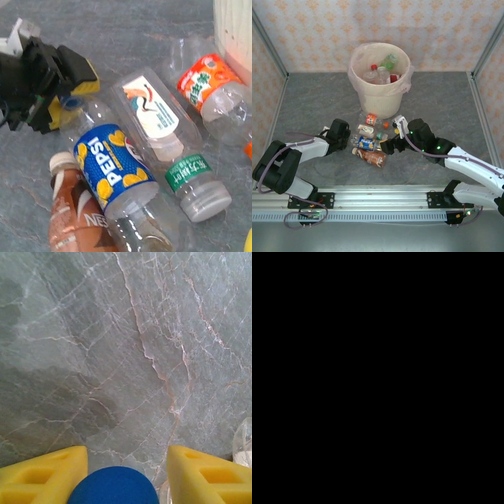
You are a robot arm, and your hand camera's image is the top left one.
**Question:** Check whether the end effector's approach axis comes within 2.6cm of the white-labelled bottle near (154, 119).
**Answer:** nope

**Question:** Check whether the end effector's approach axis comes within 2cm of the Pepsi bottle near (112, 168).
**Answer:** nope

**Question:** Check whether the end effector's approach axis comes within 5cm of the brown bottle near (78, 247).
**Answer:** nope

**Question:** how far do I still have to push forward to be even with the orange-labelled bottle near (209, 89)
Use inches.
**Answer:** 6.9in

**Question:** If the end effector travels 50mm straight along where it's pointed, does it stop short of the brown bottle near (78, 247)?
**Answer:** yep

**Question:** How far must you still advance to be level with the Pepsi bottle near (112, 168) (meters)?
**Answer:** 0.135m

